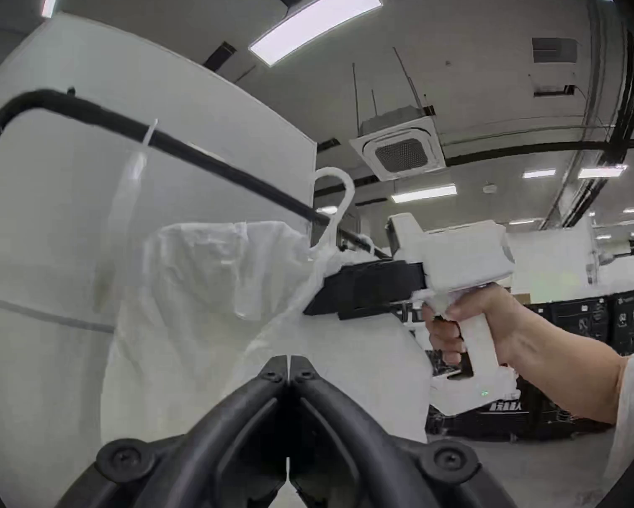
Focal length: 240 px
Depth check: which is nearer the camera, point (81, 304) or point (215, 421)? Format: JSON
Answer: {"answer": "point (215, 421)"}
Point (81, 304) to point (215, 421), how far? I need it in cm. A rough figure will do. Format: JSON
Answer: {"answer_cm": 48}
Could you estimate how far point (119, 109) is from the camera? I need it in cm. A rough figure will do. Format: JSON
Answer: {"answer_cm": 37}
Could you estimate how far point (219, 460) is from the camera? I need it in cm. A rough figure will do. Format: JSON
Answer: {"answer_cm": 4}
